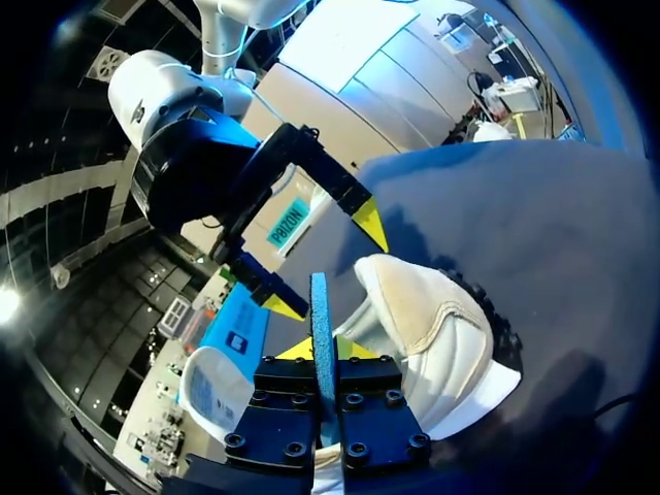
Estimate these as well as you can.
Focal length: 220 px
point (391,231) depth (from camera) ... 35.4 centimetres.
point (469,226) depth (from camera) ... 20.5 centimetres.
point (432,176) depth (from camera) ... 33.8 centimetres.
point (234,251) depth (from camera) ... 17.2 centimetres.
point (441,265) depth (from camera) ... 21.2 centimetres.
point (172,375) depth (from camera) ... 511.3 centimetres.
